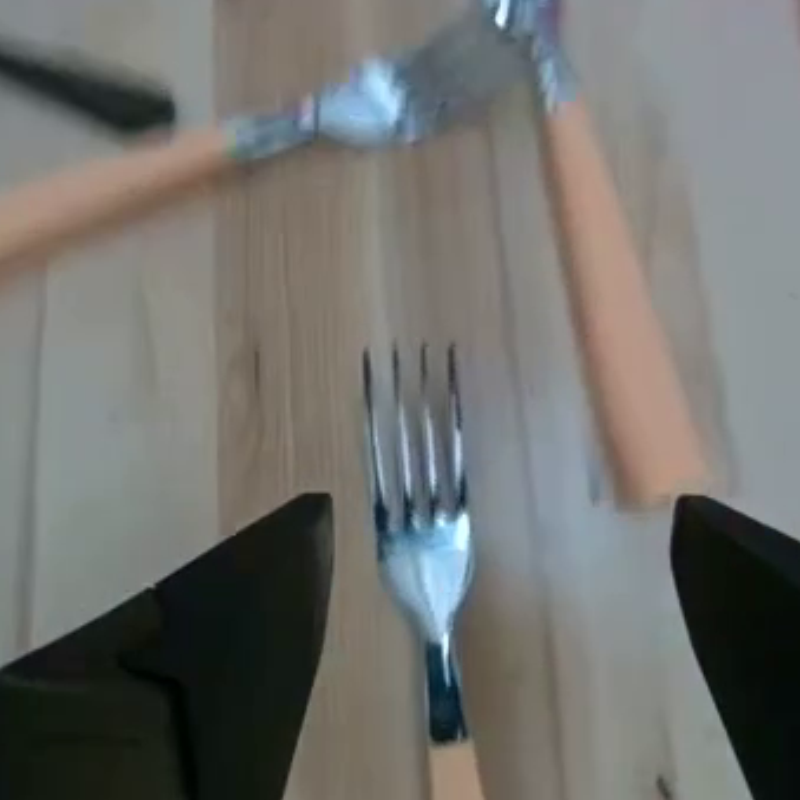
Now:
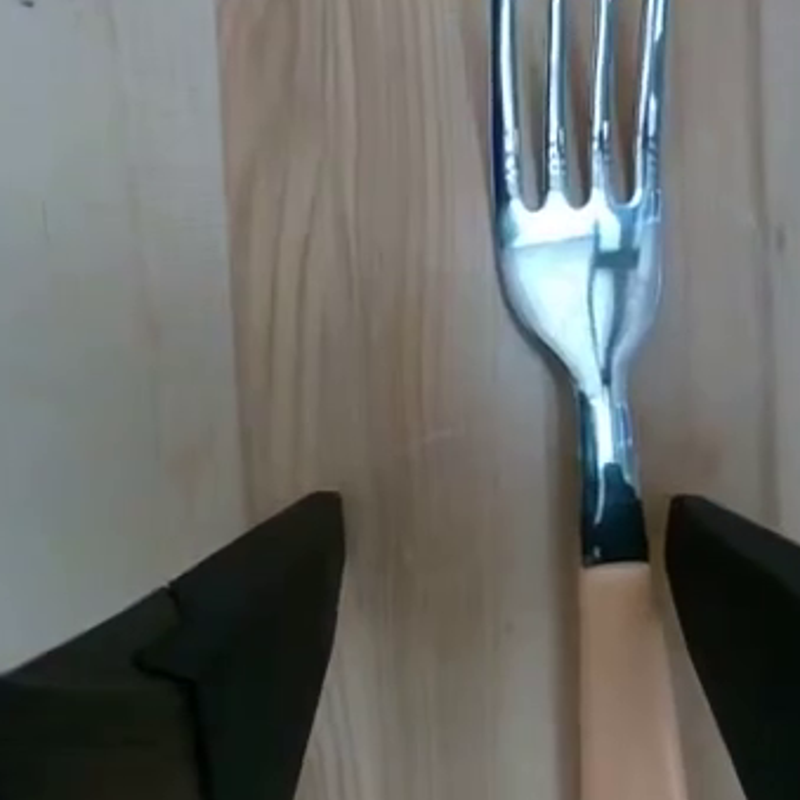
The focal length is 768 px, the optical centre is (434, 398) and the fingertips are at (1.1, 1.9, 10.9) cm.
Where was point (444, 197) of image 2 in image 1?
[349, 532]
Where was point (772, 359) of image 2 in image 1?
[549, 614]
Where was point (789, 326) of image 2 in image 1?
[555, 594]
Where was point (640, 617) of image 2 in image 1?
[467, 775]
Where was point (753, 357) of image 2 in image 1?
[537, 614]
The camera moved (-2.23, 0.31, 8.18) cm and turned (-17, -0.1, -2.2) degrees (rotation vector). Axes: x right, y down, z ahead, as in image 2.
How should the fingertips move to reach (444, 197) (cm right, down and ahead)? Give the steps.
Match in image 1: (349, 532)
Lens distortion: small
Corrected for the turn = (349, 532) rotated by (17, 0.1, 2.2) degrees = (350, 299)
Shift in y = 299 - 197 = 102 px
Pixels from centre = 299 - 398 = -99 px
Depth = (focal length * move down - pixels from centre * move ahead) / shift = (768 * 0.31 - (-99) * 8.18) / 102 = (238.08 - (-809.82)) / 102 = 1047.9 / 102 = 10.3 cm
Right of the camera = (x - centre x) * depth / focal length = (444 - 434) * 10.3 / 768 = 0.1 cm
Down from the camera = (y - centre y) * depth / focal length = (197 - 398) * 10.3 / 768 = -2.7 cm
Offset = (right, down, depth) - fingertips = (0.1, -2.7, 10.3) - (1.1, 1.9, 10.9) = (-1.0, -4.6, -0.6) cm
If I closed now, would that point be between the fingertips? no
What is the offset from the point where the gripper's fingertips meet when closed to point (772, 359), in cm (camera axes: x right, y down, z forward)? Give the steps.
Match in image 1: (549, 614)
Lens distortion: small
Corrected for the turn = (549, 614) rotated by (17, 0.1, 2.2) degrees = (542, 385)
Shift in x = 542 - 772 = -230 px
Pixels from centre = 542 - 434 = 108 px
Depth = (focal length * move right - pixels from centre * move ahead) / shift = (768 * (-2.23) - 108 * 8.18) / (-230) = (-1712.64 - 883.44) / (-230) = -2596.08 / (-230) = 11.3 cm
Right of the camera = (x - centre x) * depth / focal length = (772 - 434) * 11.3 / 768 = 5.0 cm
Down from the camera = (y - centre y) * depth / focal length = (359 - 398) * 11.3 / 768 = -0.6 cm
Offset = (right, down, depth) - fingertips = (5.0, -0.6, 11.3) - (1.1, 1.9, 10.9) = (3.9, -2.5, 0.4) cm
If I closed now, would that point be between the fingertips? no
